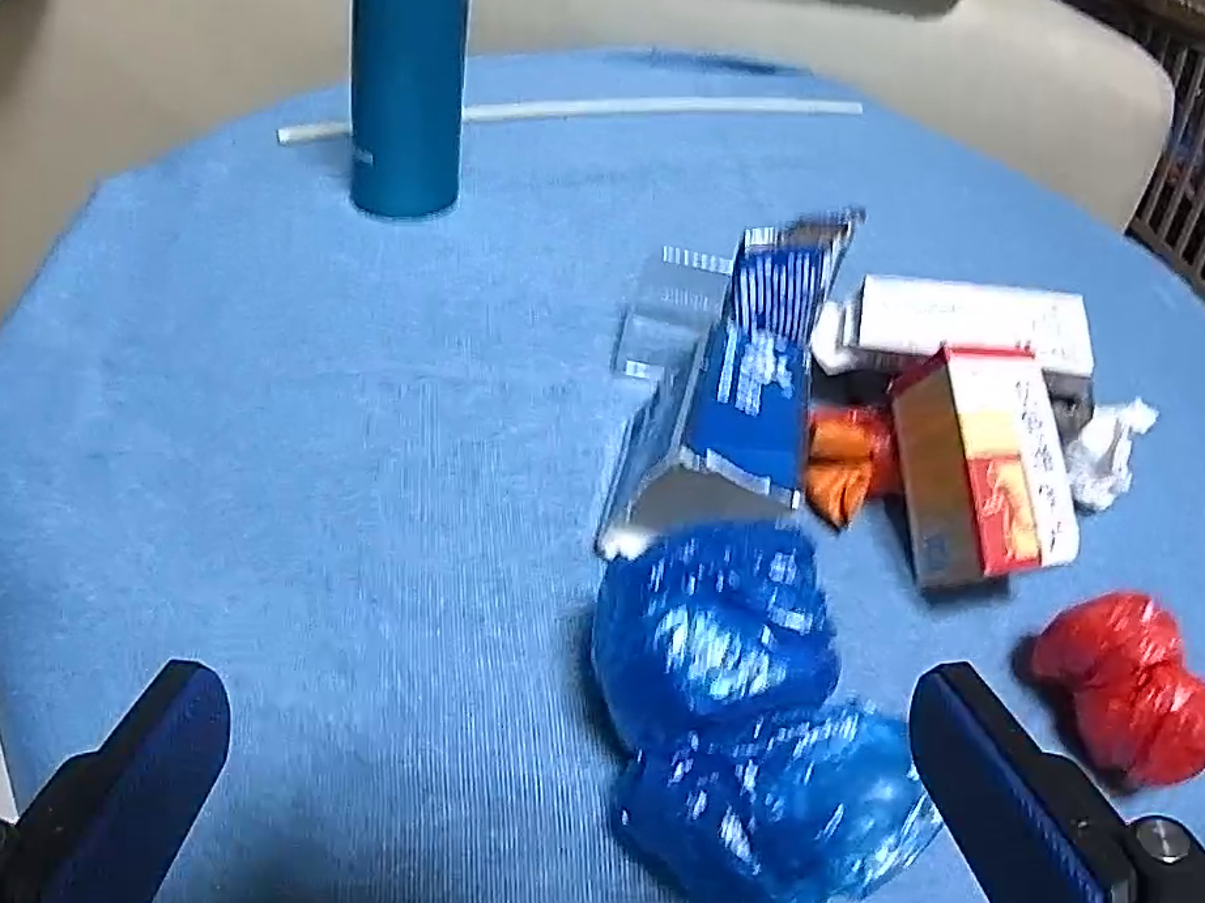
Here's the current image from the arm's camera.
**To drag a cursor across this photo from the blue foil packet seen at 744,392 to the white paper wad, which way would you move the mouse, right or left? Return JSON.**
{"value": "right"}

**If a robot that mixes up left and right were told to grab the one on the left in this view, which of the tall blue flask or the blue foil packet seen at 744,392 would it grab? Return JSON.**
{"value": "the blue foil packet"}

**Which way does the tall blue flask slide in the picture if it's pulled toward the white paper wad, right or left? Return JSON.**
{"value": "right"}

